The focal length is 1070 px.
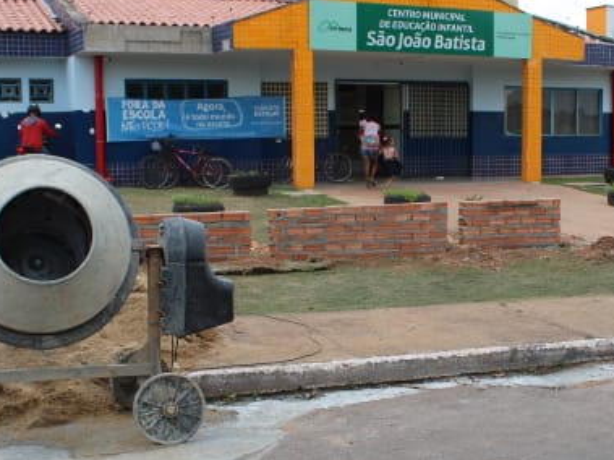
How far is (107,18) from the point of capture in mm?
23576

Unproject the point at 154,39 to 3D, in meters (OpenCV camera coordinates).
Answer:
(-3.06, -3.84, 22.05)

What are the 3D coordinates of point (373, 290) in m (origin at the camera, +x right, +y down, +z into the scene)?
(0.69, 0.63, 11.12)

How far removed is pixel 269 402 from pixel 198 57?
16547mm

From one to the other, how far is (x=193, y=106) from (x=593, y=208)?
865cm

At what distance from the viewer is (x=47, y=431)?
6.78 meters

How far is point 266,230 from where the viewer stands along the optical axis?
50.5 feet

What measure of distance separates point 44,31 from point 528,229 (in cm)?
1296

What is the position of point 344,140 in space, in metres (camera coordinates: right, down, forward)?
(0.89, -2.13, 25.47)

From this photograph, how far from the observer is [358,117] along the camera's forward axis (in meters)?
25.4

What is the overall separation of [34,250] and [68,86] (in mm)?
16774

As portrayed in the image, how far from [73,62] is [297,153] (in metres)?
4.94

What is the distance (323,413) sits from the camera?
721 cm

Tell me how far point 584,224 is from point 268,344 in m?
9.52

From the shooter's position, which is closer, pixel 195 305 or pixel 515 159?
pixel 195 305

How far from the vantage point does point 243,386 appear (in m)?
7.74

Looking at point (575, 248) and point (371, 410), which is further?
point (575, 248)

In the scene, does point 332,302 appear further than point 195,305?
Yes

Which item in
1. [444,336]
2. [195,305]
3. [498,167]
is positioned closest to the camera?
[195,305]

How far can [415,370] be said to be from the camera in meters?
8.21

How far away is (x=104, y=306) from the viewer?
6608mm

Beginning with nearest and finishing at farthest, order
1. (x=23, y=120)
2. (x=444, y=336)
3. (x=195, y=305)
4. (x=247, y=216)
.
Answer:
1. (x=195, y=305)
2. (x=444, y=336)
3. (x=247, y=216)
4. (x=23, y=120)

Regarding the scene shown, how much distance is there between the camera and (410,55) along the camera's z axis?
917 inches
